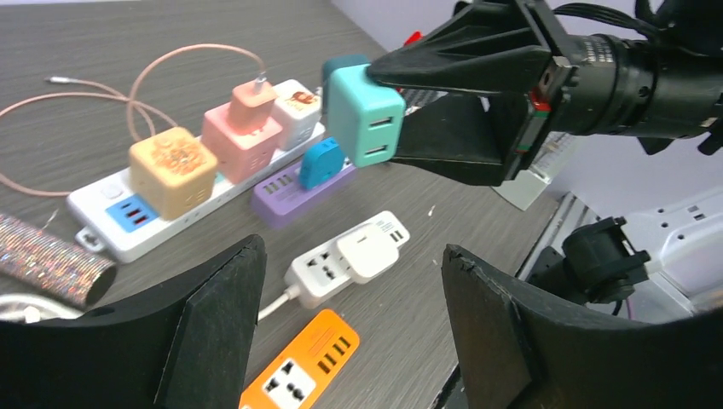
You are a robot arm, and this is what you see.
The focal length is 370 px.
Question: Would pulling the white power strip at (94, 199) to the right bring it closer to the centre of the photo?
Answer: Yes

Question: If the plug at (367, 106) is struck on the side facing away from the white power strip, which way does it get knocked from the camera's view, right or left?
Answer: Left

Question: With a depth crop keeping only points farther than some threshold, which of the white power strip or the plug could be kept while the other is removed?
Answer: The white power strip

Question: With depth measured from the camera, does `depth(the plug) > depth(the white power strip)` hold?
Answer: No

